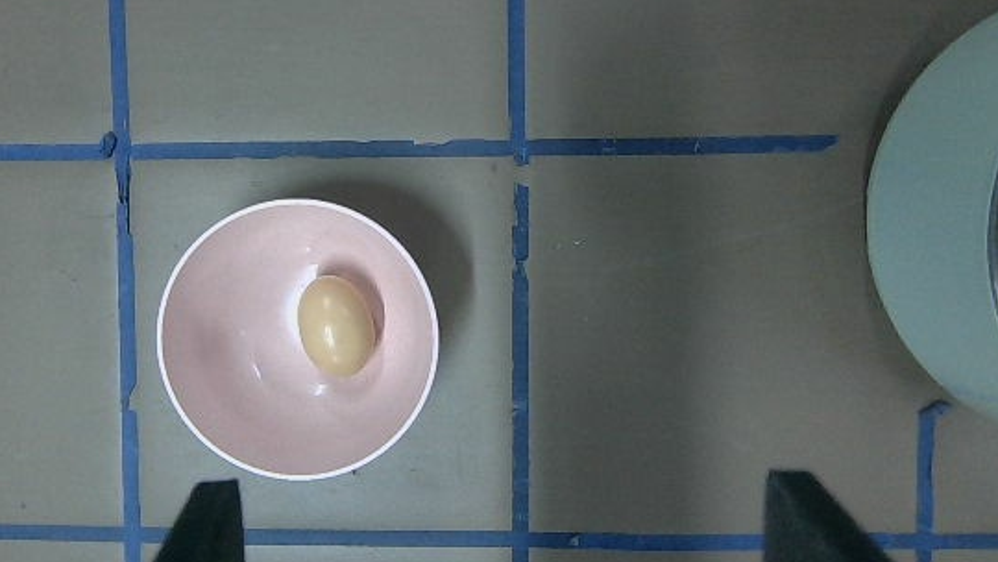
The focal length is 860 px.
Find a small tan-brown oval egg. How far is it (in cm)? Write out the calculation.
Location: (337, 328)
Endpoints: (326, 275), (346, 375)
Size in pixels = √((346 - 326)² + (375 - 275)²) = 102 px
Actual size ≈ 5.8 cm
Distance from the camera = focal length × actual size / size in pixels = 860 × 5.8 / 102 = 48.9 cm
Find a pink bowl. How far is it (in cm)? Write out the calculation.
Location: (246, 389)
Endpoints: (158, 340), (437, 340)
Size in pixels = 437 - 158 = 279 px
Actual size ≈ 15.0 cm
Distance from the camera = focal length × actual size / size in pixels = 860 × 15.0 / 279 = 46.2 cm
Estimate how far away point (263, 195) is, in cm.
51.9
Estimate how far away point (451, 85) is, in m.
0.508
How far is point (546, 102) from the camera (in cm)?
50.6
